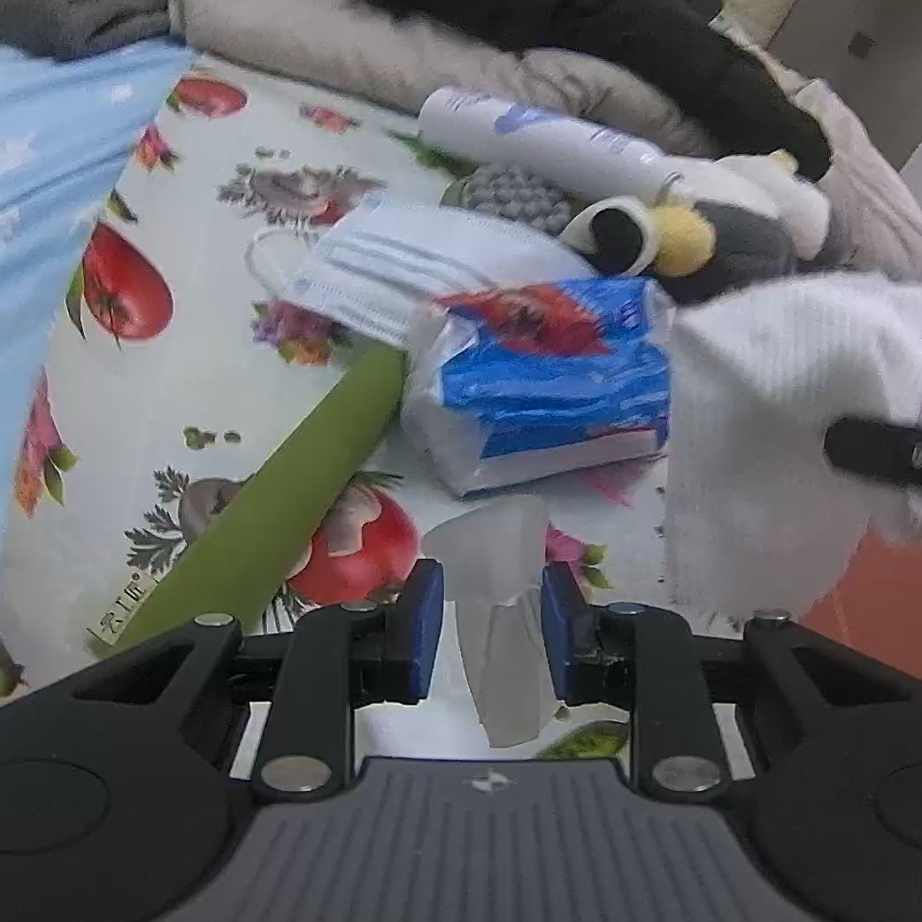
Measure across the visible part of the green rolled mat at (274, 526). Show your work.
Physical span ~ 3.4 cm
Endpoints: (238, 494), (304, 552)
Apparent span = sqrt((304 - 238)**2 + (552 - 494)**2) = 88 px
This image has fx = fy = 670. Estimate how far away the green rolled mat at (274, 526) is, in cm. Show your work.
Depth = focal length * physical span / apparent span = 670 * 3.4 / 88 = 25.9 cm
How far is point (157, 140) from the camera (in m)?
0.378
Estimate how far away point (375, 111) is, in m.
0.555
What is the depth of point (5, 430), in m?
0.229
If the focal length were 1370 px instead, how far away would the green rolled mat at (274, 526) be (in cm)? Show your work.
Depth = focal length * physical span / apparent span = 1370 * 3.4 / 88 = 52.9 cm
